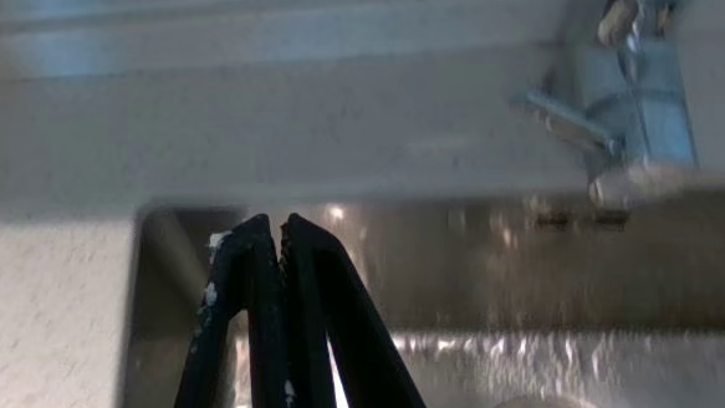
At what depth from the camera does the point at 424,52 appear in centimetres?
53.3

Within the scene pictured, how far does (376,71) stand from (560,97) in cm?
11.0

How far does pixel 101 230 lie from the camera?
1.553 ft

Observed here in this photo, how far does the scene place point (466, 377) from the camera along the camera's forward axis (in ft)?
2.179

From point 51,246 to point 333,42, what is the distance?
0.711ft

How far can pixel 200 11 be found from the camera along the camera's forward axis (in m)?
0.499

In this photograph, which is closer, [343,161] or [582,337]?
[343,161]

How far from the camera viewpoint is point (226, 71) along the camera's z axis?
1.730ft

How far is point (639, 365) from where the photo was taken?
2.183 ft

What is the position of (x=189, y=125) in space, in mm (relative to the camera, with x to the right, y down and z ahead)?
(-110, -50, 507)

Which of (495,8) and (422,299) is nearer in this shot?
(495,8)

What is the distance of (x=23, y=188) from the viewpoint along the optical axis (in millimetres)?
488

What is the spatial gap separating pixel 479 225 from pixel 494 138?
0.053 m

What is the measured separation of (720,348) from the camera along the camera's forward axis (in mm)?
666

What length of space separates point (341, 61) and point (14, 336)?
26.6 cm

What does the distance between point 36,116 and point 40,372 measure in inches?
7.10

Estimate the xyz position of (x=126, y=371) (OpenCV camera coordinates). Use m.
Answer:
(-0.133, 0.094, 0.435)

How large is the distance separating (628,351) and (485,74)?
0.278m

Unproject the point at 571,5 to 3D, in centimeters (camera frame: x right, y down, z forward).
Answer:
(11.6, -11.3, 51.0)

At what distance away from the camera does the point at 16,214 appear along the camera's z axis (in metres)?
0.479

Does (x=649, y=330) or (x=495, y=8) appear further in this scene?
(x=649, y=330)
